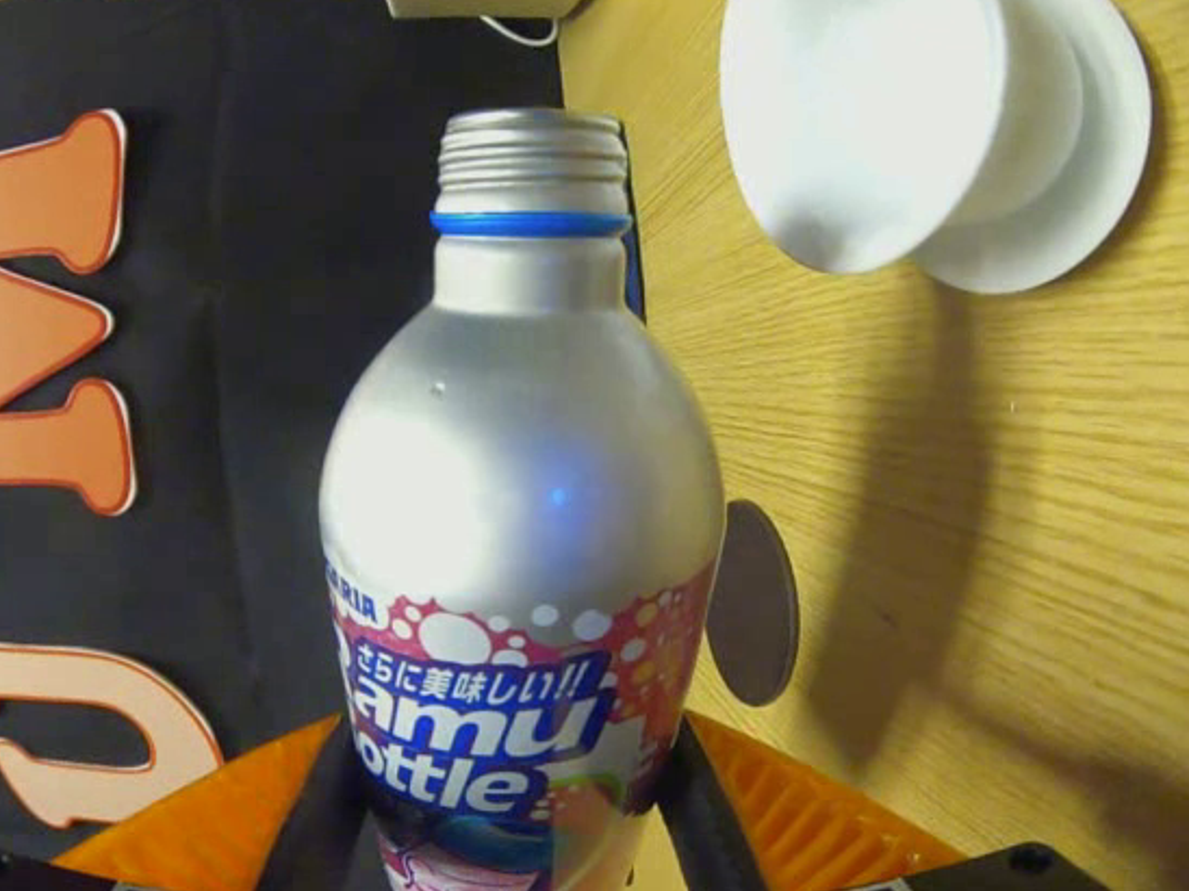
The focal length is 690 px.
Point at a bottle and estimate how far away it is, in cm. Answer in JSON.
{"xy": [523, 471], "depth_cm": 8.1}
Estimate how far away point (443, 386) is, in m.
0.09
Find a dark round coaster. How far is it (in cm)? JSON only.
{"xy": [753, 584], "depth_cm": 26.1}
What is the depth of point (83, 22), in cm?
43.8
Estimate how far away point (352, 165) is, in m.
0.51
